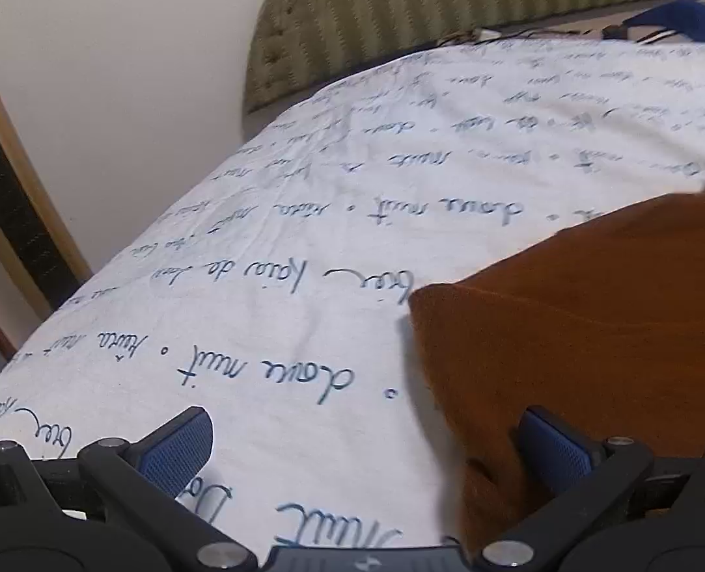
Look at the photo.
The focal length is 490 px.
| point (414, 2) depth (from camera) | 88 centimetres. |
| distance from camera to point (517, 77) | 45 centimetres. |
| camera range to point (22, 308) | 91 centimetres. |
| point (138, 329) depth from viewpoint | 26 centimetres. |
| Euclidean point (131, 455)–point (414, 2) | 102 centimetres. |
